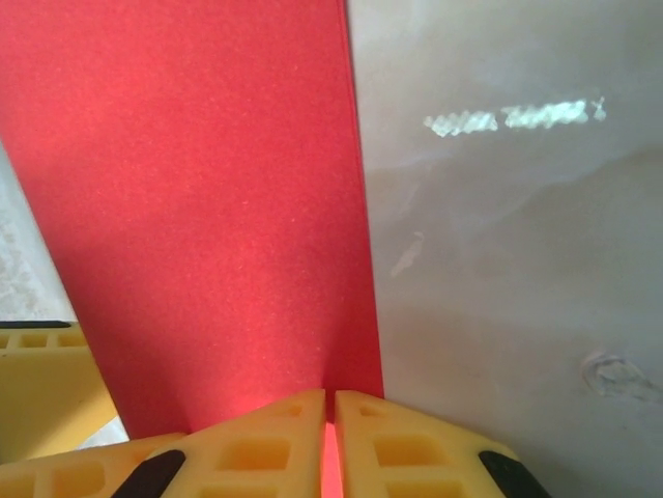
Report the depth value at the spot at pixel (357, 339). I need it in millimeters. A rough figure will do.
=> about 80 mm
Of the spot at pixel (471, 423) and the spot at pixel (656, 221), which is a longer way from the camera?
=> the spot at pixel (471, 423)
40 mm — is the spot at pixel (474, 243) closer than that to the camera?
=> nope
Which is farther away in this picture, the spot at pixel (293, 131) or the spot at pixel (654, 280)?
=> the spot at pixel (293, 131)
What is the distance between the camera and the spot at pixel (81, 354) in millimeters? A rough figure will do.
=> about 129 mm
Measure how far the spot at pixel (357, 339) and the spot at pixel (654, 280) are from each other. I need it in millimeters. A rough figure will do.
=> about 48 mm
dist the spot at pixel (293, 131) to the spot at pixel (474, 243) in millimeters? A rough figure will do.
=> about 35 mm
